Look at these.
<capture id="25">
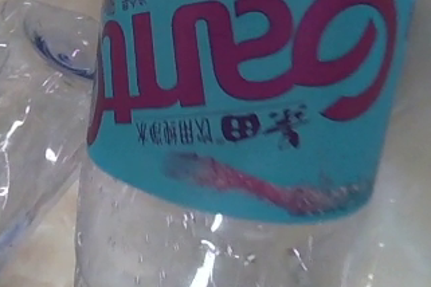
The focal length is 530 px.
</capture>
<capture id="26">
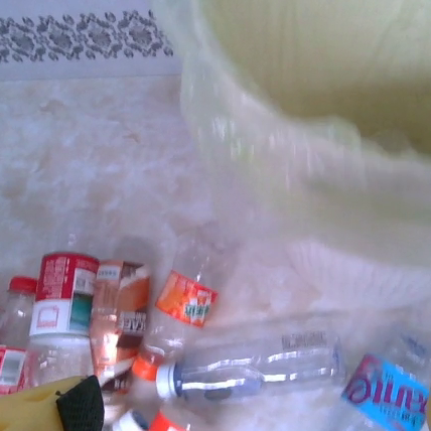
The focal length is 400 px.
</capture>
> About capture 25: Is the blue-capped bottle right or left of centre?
right
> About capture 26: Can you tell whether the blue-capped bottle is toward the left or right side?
right
